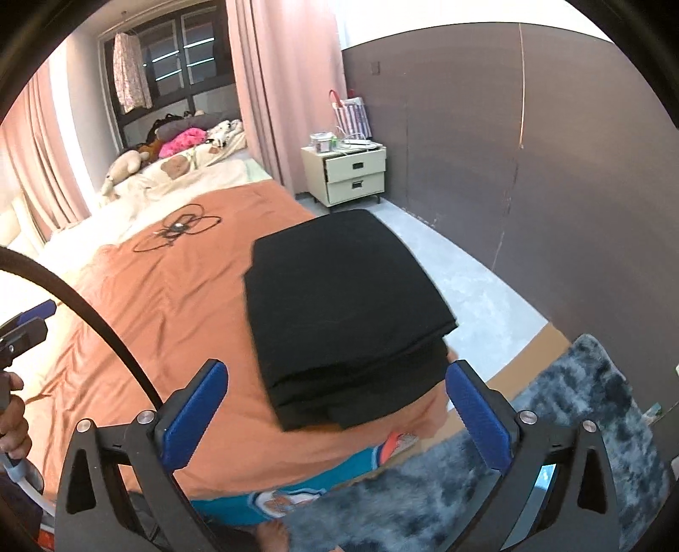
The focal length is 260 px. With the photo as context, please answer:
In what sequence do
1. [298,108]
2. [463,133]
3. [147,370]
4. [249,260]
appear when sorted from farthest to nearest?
[298,108], [463,133], [249,260], [147,370]

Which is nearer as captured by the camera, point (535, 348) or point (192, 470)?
point (192, 470)

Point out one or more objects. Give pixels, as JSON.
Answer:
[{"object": "shaggy blue-grey rug", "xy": [574, 386]}, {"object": "pale two-drawer nightstand", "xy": [352, 174]}]

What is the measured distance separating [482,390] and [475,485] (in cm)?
69.8

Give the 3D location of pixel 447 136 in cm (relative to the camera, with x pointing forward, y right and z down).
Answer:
(107.2, 54.4, -75.1)

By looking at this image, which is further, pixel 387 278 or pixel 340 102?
pixel 340 102

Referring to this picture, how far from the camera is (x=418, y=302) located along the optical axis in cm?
39.6

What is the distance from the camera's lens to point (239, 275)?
646 millimetres

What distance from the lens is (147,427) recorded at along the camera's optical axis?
0.204 ft

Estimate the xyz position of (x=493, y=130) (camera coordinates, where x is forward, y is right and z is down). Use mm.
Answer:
(826, 658, -666)

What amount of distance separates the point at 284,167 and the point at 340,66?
0.85 meters

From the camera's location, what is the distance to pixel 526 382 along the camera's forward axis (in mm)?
704

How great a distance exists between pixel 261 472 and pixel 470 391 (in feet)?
1.18

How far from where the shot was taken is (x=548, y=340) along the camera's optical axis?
814 millimetres

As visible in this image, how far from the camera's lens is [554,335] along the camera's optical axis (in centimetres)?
83.0

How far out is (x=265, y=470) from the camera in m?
0.32

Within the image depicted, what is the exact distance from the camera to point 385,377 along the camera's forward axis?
339mm

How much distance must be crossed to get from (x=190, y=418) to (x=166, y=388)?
459 mm
